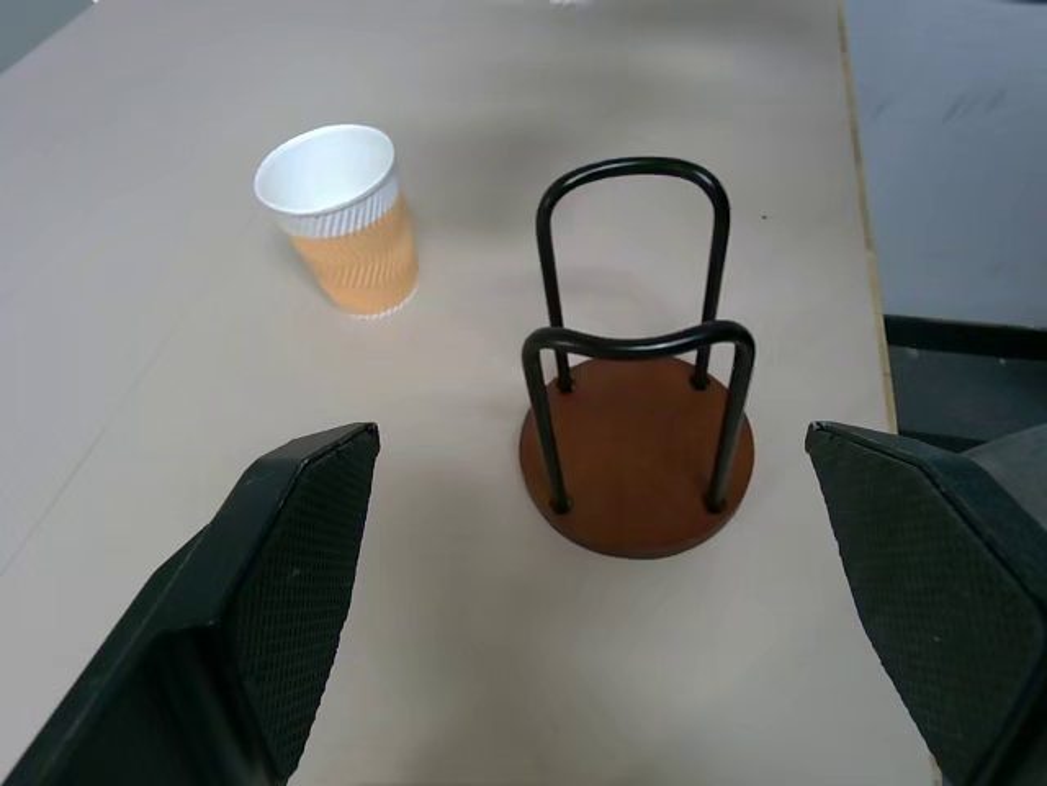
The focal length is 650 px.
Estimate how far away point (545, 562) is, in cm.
26.7
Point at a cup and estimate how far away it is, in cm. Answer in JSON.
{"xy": [329, 184], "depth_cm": 34.3}
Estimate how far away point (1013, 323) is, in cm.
91.6
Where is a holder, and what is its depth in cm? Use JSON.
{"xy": [651, 438], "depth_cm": 28.6}
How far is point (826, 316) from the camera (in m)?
0.327
